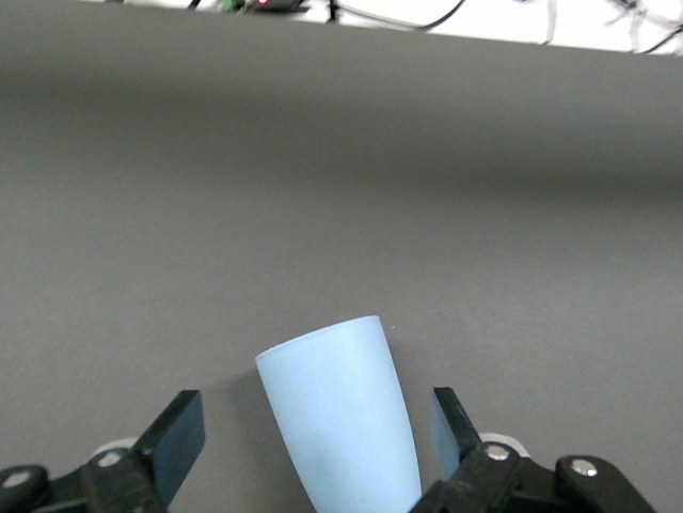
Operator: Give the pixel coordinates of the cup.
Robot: x=342, y=417
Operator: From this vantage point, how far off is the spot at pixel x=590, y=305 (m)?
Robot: Approx. 0.333 meters.
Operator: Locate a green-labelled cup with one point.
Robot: No green-labelled cup in view, so I can't say.
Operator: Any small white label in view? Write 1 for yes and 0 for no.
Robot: 0
